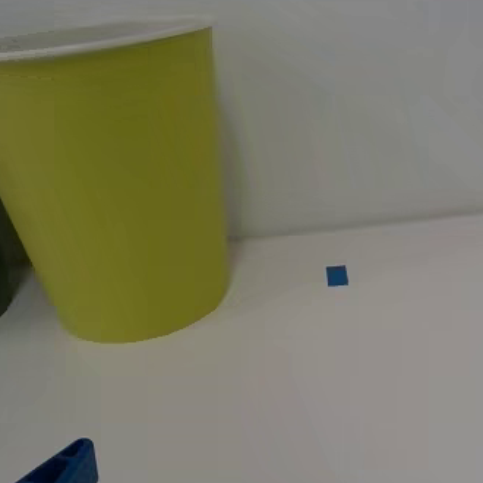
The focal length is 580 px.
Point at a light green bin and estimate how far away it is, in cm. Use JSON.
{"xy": [114, 179], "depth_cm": 39.9}
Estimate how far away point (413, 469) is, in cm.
33.2
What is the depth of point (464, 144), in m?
0.601
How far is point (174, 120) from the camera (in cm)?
40.4
